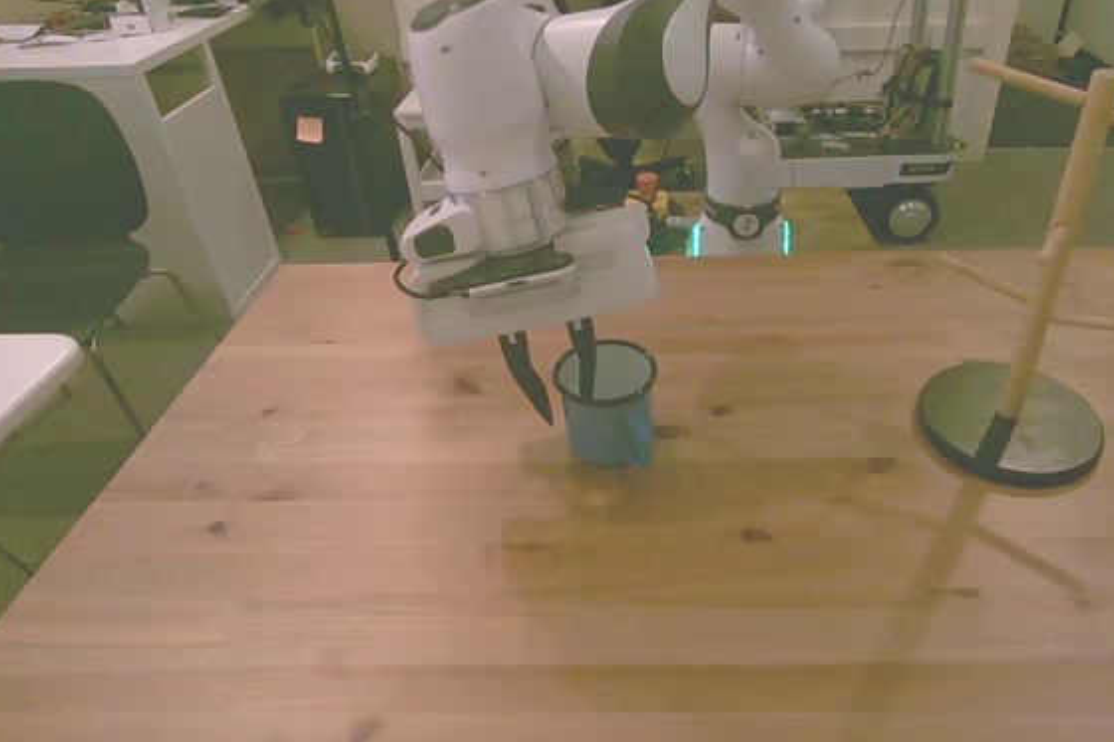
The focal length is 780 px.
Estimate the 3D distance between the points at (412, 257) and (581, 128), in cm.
16.3
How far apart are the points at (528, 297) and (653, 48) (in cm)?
21.5
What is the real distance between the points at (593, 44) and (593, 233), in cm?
14.0
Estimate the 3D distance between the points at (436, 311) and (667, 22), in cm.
28.4
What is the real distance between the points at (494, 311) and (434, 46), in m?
0.208
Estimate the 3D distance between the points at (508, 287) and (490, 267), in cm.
2.1
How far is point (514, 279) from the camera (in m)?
0.627
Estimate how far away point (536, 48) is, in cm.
59.5
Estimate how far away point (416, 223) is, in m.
0.607
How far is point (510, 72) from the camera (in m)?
0.544
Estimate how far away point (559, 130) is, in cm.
61.8
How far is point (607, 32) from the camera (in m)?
0.554
